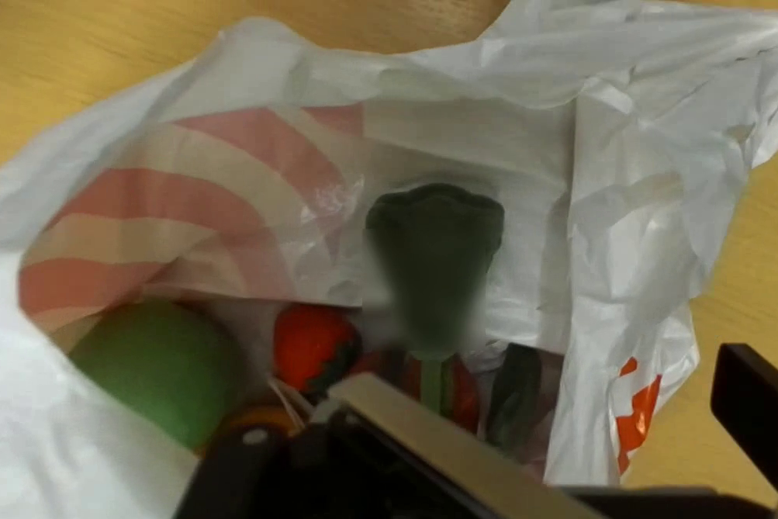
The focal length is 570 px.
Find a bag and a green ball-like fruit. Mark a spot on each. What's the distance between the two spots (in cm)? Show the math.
Bag: at (610, 107), depth ≈ 26.0 cm
Green ball-like fruit: at (155, 354), depth ≈ 28.2 cm
Difference across the image ≈ 24.8 cm
Depth difference = 28.2 − 26.0 = 2.2 cm
Straight-line distance = √(difference across the image² + depth difference²) = √(24.8² + 2.2²) = 24.9 cm
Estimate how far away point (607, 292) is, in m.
0.269
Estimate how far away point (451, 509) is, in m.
0.083
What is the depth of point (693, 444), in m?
0.387
